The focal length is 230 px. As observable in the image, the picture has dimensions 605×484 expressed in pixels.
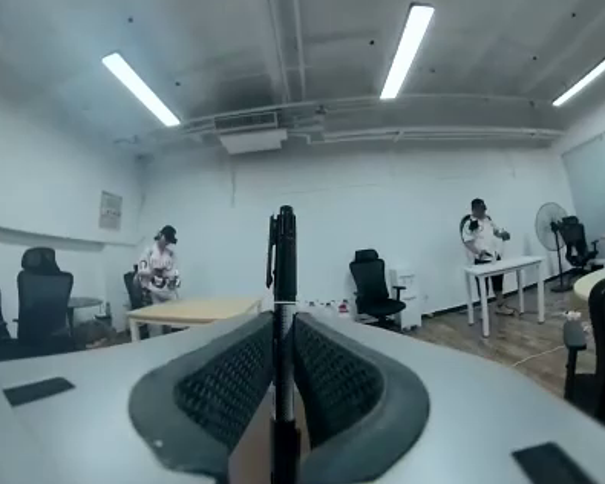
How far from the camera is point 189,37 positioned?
172.2 cm

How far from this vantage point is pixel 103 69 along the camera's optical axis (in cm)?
173.4

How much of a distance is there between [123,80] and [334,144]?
119.21 inches

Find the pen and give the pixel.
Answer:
[282,274]

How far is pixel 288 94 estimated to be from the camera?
278.1 centimetres

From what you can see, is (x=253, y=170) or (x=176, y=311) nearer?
(x=176, y=311)

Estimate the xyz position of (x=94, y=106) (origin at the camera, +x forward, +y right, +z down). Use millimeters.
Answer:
(2238, -3053, -1862)

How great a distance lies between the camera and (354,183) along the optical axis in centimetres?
346.8

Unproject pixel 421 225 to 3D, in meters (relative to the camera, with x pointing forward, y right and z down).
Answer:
(3.409, 1.861, -0.209)

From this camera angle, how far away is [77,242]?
237.5cm

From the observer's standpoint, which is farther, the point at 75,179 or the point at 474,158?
the point at 474,158

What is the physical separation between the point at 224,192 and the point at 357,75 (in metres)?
2.79

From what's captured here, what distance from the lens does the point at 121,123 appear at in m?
2.77

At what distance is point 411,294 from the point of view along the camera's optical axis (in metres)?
3.07

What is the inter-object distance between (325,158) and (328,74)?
4.245ft

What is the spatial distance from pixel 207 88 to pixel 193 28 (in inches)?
37.96

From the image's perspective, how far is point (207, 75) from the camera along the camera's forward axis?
92.73 inches
